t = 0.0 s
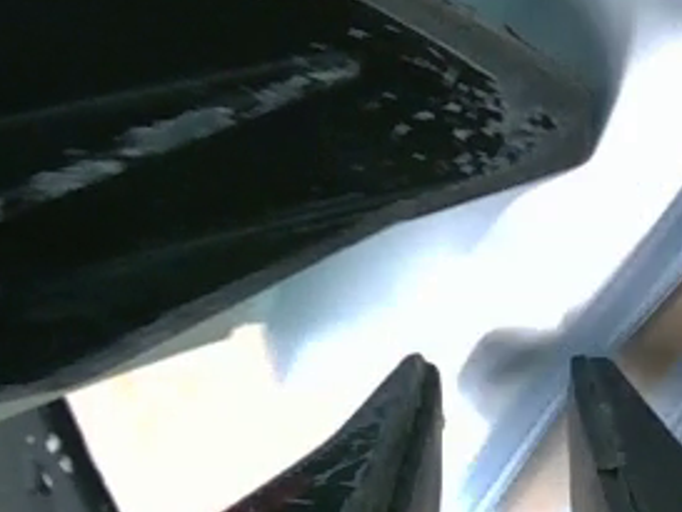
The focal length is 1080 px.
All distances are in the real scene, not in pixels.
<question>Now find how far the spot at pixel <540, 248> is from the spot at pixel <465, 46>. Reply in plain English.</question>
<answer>Going straight from the spot at pixel <465, 46> to the spot at pixel <540, 248> covers 6 cm.</answer>
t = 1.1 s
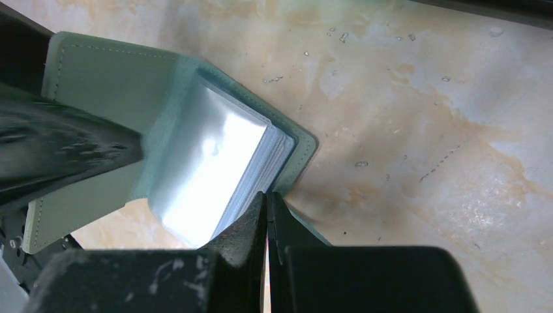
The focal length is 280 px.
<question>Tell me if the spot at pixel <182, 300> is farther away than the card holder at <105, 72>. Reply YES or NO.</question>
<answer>NO</answer>
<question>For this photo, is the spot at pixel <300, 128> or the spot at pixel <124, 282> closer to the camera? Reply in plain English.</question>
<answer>Looking at the spot at pixel <300, 128> and the spot at pixel <124, 282>, what sits nearer the lens is the spot at pixel <124, 282>.</answer>
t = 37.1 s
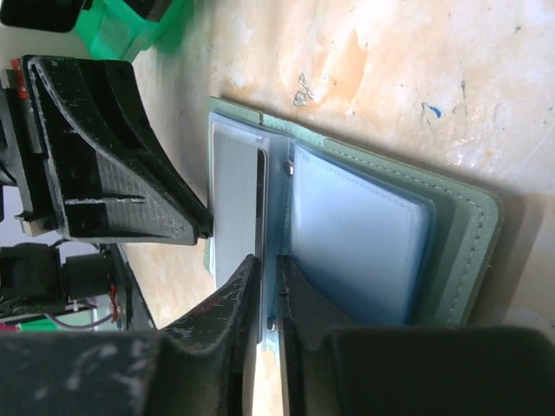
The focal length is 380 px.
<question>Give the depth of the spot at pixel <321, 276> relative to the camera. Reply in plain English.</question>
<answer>The camera depth at the spot at pixel <321, 276> is 12 cm.</answer>
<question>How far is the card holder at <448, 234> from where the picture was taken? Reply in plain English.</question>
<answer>The distance between the lens and the card holder at <448, 234> is 9 cm.</answer>
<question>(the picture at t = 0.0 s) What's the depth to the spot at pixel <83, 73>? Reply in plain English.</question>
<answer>The range from the camera to the spot at pixel <83, 73> is 12 cm.</answer>
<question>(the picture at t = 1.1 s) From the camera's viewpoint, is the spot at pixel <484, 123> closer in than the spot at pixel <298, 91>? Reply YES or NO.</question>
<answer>YES</answer>
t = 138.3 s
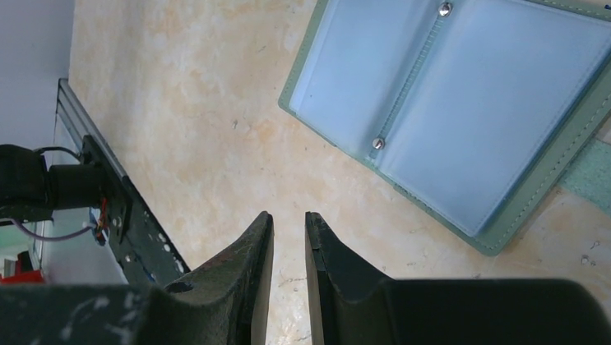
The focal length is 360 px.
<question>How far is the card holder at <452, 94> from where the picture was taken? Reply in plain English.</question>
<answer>The distance between the camera and the card holder at <452, 94> comes out to 17 cm.</answer>
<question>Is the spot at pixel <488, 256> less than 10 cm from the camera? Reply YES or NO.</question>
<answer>NO</answer>
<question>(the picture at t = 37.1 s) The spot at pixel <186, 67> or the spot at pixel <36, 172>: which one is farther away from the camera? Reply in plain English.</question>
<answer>Checking the spot at pixel <186, 67> against the spot at pixel <36, 172>, the farther from the camera turns out to be the spot at pixel <186, 67>.</answer>
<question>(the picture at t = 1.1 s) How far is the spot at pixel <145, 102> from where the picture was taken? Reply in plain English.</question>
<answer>The picture puts the spot at pixel <145, 102> at a depth of 16 cm.</answer>
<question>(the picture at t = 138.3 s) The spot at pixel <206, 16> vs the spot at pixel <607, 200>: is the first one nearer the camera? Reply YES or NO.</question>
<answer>NO</answer>
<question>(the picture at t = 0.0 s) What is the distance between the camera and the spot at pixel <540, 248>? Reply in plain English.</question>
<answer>The distance from the camera to the spot at pixel <540, 248> is 17 cm.</answer>
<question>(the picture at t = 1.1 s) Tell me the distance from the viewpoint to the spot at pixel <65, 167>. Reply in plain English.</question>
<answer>The spot at pixel <65, 167> has a depth from the camera of 11 cm.</answer>
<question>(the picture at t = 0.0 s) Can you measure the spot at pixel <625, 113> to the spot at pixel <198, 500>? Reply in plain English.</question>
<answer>The distance of the spot at pixel <625, 113> from the spot at pixel <198, 500> is about 13 cm.</answer>
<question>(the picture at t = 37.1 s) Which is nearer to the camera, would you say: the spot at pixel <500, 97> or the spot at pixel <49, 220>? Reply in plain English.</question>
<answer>In the comparison between the spot at pixel <500, 97> and the spot at pixel <49, 220>, the closer to the camera is the spot at pixel <500, 97>.</answer>
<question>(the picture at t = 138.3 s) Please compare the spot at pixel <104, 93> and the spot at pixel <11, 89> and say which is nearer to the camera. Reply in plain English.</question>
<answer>Weighing the spot at pixel <104, 93> against the spot at pixel <11, 89> for camera distance, the nearer is the spot at pixel <104, 93>.</answer>
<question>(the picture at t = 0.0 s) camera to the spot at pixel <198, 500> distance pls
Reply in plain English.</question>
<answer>The spot at pixel <198, 500> lies at roughly 24 cm from the camera.</answer>
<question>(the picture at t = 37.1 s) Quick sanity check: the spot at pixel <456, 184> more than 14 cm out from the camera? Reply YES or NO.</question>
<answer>NO</answer>
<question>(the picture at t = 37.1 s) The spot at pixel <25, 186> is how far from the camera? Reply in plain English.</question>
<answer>As far as I can tell, the spot at pixel <25, 186> is 21 cm from the camera.</answer>
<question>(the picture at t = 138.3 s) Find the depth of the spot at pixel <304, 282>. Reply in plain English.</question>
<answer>The distance between the lens and the spot at pixel <304, 282> is 25 cm.</answer>
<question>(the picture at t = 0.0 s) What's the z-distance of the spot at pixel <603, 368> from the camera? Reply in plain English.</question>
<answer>The estimated depth of the spot at pixel <603, 368> from the camera is 14 cm.</answer>
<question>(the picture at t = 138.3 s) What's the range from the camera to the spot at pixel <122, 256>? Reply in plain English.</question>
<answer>The camera sees the spot at pixel <122, 256> at a depth of 47 cm.</answer>
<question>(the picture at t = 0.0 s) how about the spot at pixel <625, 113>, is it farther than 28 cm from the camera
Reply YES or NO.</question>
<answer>NO</answer>
